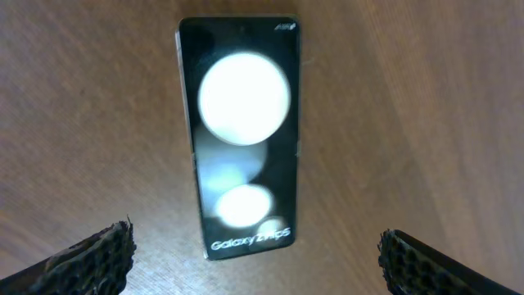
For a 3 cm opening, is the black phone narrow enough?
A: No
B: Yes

A

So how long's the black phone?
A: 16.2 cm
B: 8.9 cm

A

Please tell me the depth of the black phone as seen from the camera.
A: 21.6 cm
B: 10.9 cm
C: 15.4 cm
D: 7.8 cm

C

